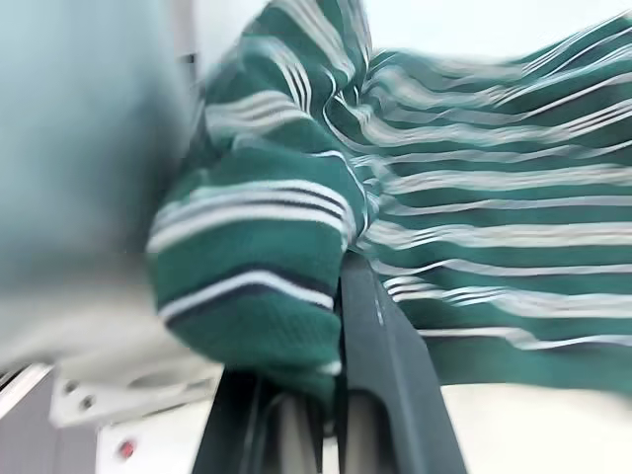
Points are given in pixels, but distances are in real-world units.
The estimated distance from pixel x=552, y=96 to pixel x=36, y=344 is thirty-three centimetres.
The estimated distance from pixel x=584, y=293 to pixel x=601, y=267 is two centimetres.
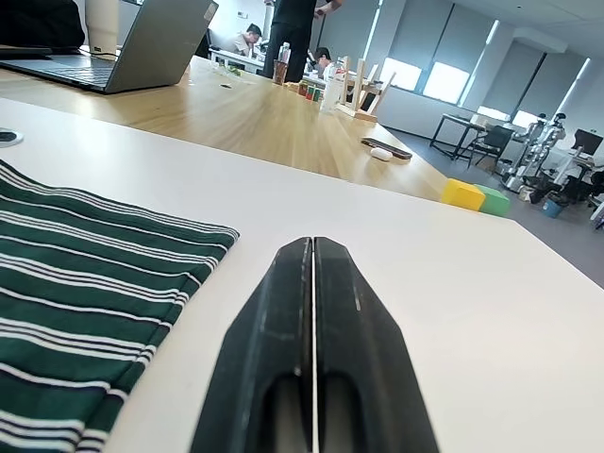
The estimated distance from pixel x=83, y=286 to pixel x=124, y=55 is fifty-two centimetres.
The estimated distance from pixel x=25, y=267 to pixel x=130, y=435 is twelve centimetres.
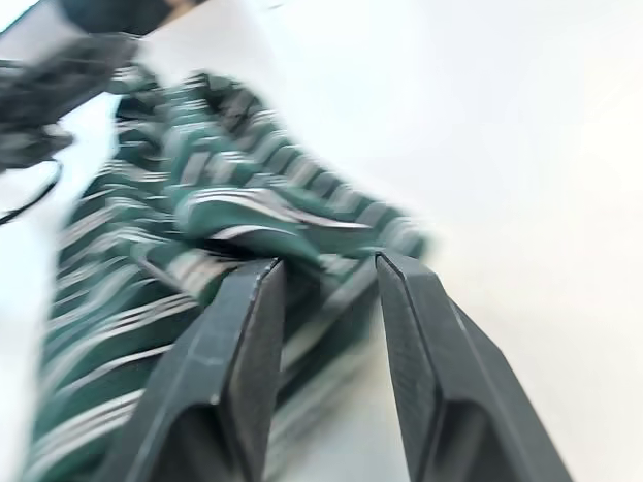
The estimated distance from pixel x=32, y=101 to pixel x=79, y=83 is three centimetres.
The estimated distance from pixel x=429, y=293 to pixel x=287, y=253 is four centimetres.
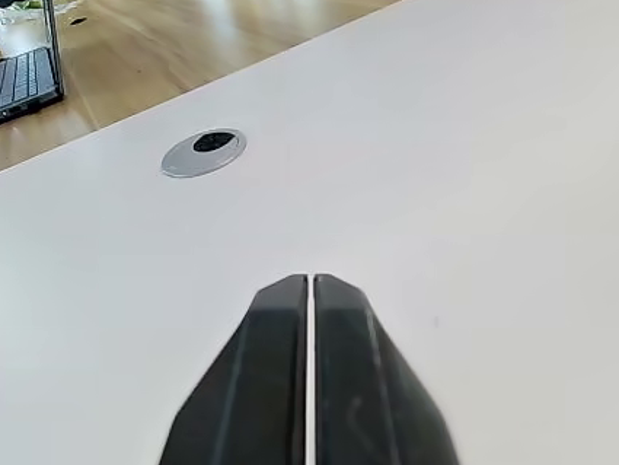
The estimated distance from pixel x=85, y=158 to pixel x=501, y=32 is thirty-one centimetres.
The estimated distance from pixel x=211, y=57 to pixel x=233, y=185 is twenty-eight centimetres.
